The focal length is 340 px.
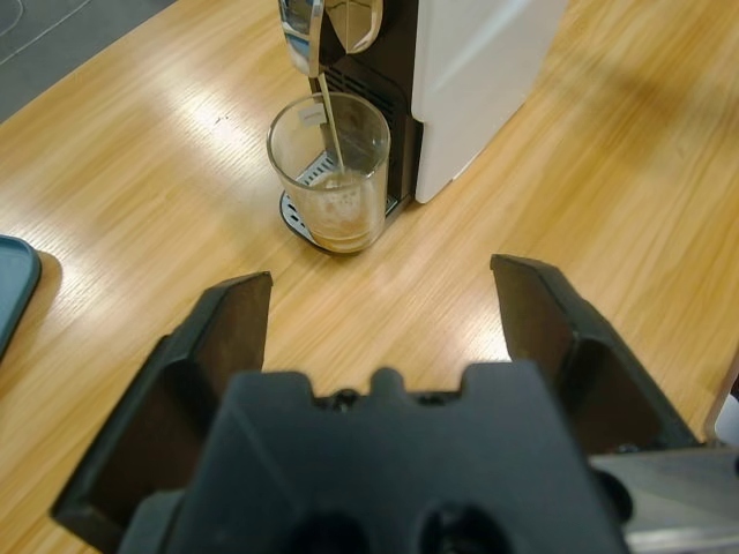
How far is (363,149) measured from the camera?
0.25 meters

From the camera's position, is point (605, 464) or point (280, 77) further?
point (280, 77)

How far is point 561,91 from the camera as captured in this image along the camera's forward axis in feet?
1.16

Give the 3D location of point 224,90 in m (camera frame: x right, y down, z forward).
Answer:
(-0.160, -0.218, 0.358)

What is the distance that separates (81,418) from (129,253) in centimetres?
13.6

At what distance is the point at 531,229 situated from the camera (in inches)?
11.78

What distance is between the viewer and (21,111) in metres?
0.35

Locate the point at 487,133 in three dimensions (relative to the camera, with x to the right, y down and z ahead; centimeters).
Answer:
(10.1, -15.1, 31.2)

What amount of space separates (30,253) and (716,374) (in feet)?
1.84

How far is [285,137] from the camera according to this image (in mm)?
220

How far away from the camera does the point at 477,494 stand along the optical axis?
0.04m

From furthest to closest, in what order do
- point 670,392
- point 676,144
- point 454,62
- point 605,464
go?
point 676,144 > point 670,392 > point 454,62 > point 605,464

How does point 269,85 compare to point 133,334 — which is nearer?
point 133,334

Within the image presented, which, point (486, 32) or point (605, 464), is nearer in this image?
point (605, 464)

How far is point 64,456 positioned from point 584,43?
62.4 cm

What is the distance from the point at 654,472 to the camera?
0.156 feet

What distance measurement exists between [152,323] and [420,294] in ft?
0.71

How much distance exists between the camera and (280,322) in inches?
10.82

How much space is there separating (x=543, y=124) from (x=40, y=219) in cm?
48.5

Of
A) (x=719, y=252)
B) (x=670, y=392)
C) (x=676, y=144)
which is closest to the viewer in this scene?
(x=670, y=392)

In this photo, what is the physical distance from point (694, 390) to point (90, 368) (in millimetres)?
459

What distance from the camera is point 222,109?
349 mm

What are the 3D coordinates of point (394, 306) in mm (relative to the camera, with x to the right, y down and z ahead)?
(14, 6, 277)
